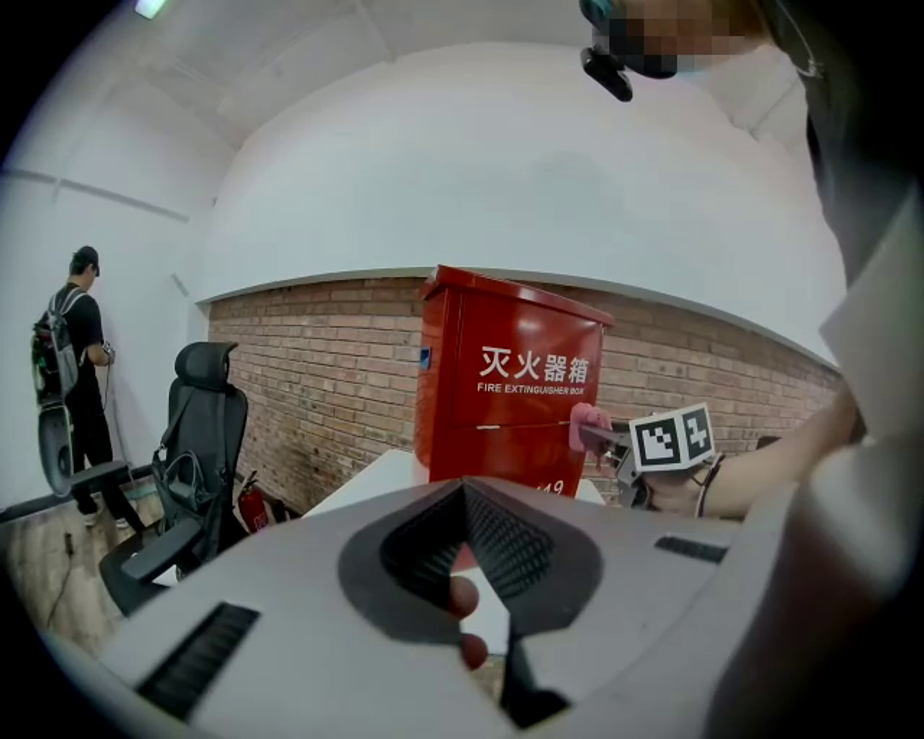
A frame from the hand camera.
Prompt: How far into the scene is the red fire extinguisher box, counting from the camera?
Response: Close to 321 millimeters.

